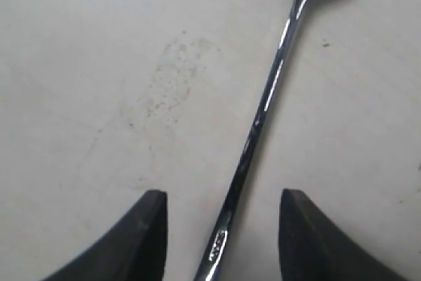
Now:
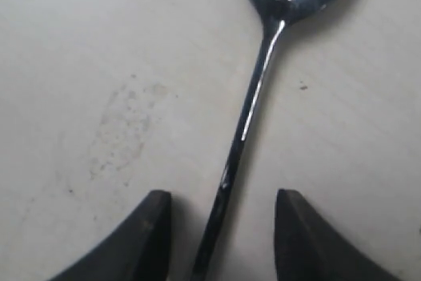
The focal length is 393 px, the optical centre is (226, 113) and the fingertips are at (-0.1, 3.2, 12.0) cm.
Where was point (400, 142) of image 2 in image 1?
[405, 93]
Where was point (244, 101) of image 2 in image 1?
[275, 55]
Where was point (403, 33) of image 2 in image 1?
[412, 0]
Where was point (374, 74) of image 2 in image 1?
[385, 34]
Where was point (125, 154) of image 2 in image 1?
[175, 97]
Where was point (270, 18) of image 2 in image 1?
out of view
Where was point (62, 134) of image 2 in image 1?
[124, 78]
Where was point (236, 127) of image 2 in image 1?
[267, 78]
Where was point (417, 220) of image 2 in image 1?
[416, 160]
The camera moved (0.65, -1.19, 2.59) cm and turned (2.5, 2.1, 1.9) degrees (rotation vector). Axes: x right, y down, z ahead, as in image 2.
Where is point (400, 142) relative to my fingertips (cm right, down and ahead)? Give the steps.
In image 1: (405, 93)
Lens distortion: small
With the camera's turn undone = (405, 93) rotated by (-2.5, -2.1, -1.9) degrees = (387, 105)
Shift in y = 105 − 142 = -37 px
Pixels from centre = 105 − 113 = -8 px
Depth = (focal length × move down − pixels from centre × move ahead) / shift = (393 × (-1.19) − (-8) × 2.59) / (-37) = (-467.67 − (-20.72)) / (-37) = -446.95 / (-37) = 12.1 cm
Right of the camera = (x − centre x) × depth / focal length = (400 − 226) × 12.1 / 393 = 5.4 cm
Down from the camera = (y − centre y) × depth / focal length = (142 − 113) × 12.1 / 393 = 0.9 cm
Offset = (right, down, depth) − fingertips = (5.4, 0.9, 12.1) − (-0.1, 3.2, 12.0) = (5.5, -2.3, 0.1) cm
Between the fingers? no
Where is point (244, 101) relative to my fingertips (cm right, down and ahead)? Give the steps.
In image 1: (275, 55)
Lens distortion: small
With the camera's turn undone = (275, 55) rotated by (-2.5, -2.1, -1.9) degrees = (259, 71)
Shift in y = 71 − 101 = -30 px
Pixels from centre = 71 − 113 = -42 px
Depth = (focal length × move down − pixels from centre × move ahead) / shift = (393 × (-1.19) − (-42) × 2.59) / (-30) = (-467.67 − (-108.78)) / (-30) = -358.89 / (-30) = 12.0 cm
Right of the camera = (x − centre x) × depth / focal length = (244 − 226) × 12.0 / 393 = 0.5 cm
Down from the camera = (y − centre y) × depth / focal length = (101 − 113) × 12.0 / 393 = -0.4 cm
Offset = (right, down, depth) − fingertips = (0.5, -0.4, 12.0) − (-0.1, 3.2, 12.0) = (0.6, -3.6, 0.0) cm
Between the fingers? no
